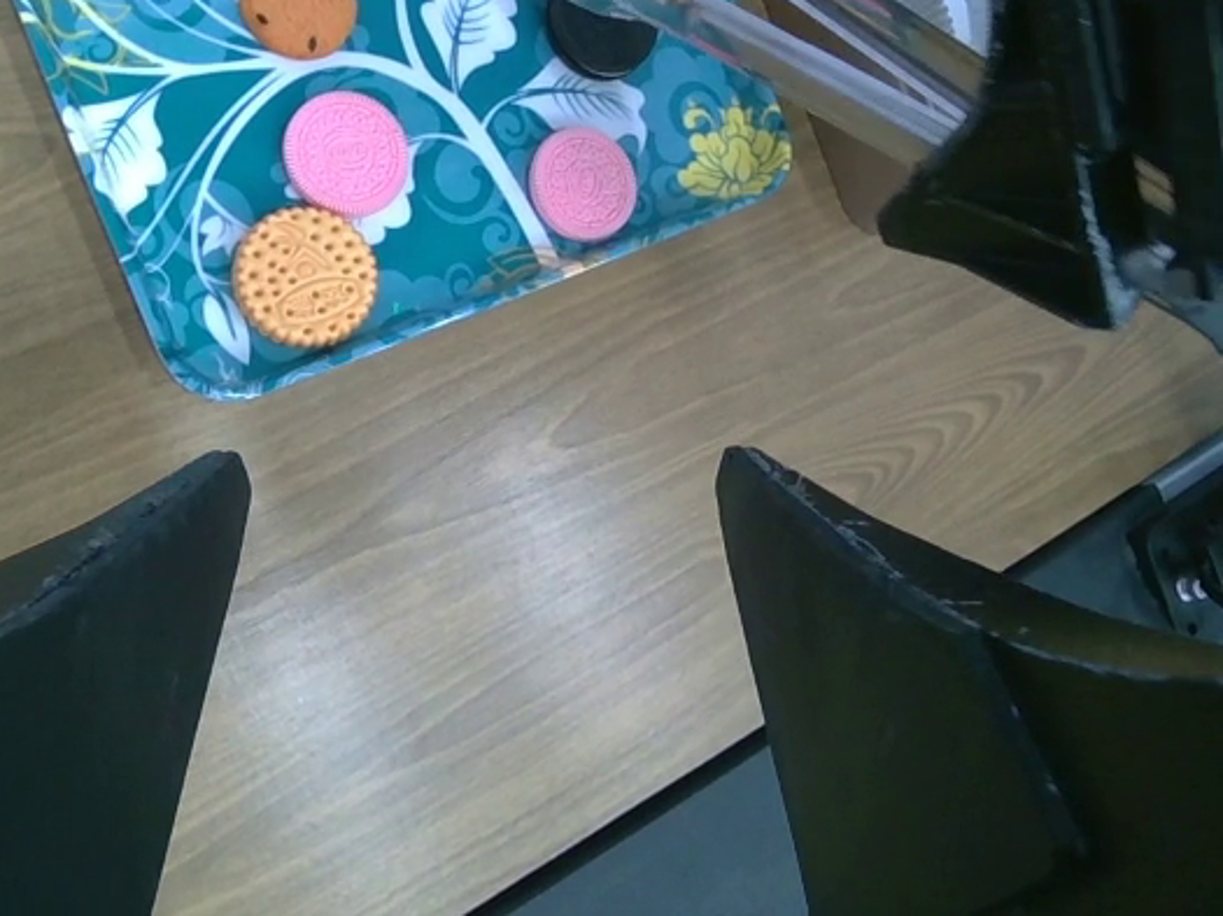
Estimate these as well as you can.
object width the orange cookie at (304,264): 4.7 cm.
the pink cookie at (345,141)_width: 4.4 cm.
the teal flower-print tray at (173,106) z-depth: 30.4 cm.
